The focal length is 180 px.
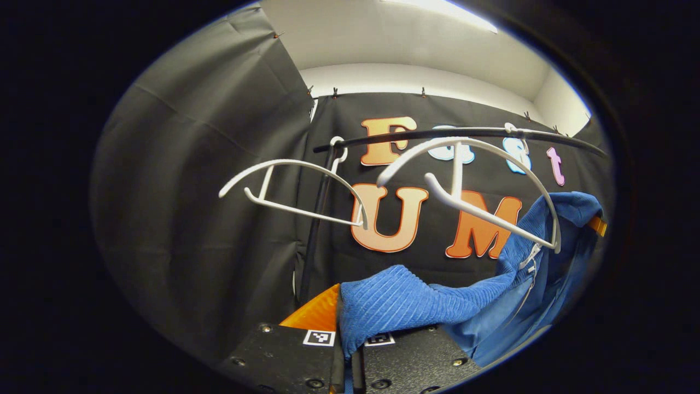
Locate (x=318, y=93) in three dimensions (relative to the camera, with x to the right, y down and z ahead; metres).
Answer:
(-0.205, -0.792, 0.942)

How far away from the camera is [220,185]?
1.324 ft

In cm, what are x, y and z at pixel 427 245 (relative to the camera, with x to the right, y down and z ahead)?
(30.5, 20.5, 61.7)

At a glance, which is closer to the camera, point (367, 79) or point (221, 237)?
point (221, 237)

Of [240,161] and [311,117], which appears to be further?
[311,117]

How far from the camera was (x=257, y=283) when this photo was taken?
1.793 feet

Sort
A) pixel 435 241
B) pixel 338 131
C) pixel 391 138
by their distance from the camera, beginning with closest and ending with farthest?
pixel 391 138, pixel 435 241, pixel 338 131

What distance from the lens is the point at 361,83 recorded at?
1.366 meters

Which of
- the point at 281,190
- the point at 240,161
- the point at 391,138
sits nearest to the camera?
the point at 391,138

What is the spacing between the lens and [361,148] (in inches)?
30.32

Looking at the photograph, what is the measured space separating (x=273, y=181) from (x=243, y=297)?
536mm

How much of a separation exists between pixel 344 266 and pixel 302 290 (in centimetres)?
47.4

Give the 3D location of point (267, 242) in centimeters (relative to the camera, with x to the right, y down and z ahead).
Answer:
(-33.2, 19.3, 63.1)

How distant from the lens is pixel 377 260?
2.230ft

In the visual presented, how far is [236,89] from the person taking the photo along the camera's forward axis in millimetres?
357

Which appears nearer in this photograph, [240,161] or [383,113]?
[240,161]

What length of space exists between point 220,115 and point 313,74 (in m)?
1.915

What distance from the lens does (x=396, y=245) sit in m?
0.656

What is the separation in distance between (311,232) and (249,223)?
0.357m

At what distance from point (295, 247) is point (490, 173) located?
97.0cm

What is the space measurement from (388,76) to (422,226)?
1668 mm

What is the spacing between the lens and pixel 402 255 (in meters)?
0.646

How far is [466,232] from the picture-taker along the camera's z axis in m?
0.560
